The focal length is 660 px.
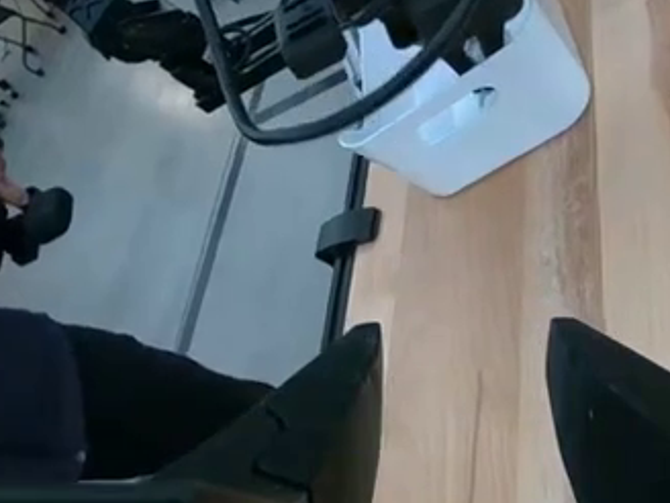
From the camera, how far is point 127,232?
120.61 inches

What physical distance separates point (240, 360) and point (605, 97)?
1732 millimetres

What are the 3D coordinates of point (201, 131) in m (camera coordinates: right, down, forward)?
(-0.578, -0.526, 2.951)

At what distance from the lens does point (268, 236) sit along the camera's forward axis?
85.54 inches

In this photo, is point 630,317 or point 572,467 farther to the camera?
point 630,317

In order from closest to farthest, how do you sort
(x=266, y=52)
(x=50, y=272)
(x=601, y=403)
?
(x=601, y=403), (x=266, y=52), (x=50, y=272)

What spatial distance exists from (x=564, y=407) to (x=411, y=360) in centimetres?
30.1

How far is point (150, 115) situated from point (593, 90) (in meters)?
3.41

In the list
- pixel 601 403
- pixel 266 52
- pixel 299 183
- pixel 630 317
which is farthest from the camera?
pixel 299 183

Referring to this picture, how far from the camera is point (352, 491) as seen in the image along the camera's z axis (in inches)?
3.03

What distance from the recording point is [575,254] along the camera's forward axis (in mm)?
338

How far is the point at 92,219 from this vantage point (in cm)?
347.5

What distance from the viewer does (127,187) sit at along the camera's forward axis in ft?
10.91

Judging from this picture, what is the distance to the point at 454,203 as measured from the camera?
41.9 centimetres

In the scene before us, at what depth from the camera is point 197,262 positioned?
2.45m

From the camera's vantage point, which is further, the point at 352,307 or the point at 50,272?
the point at 50,272

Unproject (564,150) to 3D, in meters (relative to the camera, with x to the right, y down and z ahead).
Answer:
(0.134, -0.059, 0.370)

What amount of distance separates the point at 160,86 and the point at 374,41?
3.41m

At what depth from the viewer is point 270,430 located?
0.226 ft

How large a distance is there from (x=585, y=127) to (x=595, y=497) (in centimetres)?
32.0

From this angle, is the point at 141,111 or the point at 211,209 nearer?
the point at 211,209

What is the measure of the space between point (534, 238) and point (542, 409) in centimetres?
9.7

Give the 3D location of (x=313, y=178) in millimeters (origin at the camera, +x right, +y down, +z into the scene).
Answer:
(-63, -232, 2122)
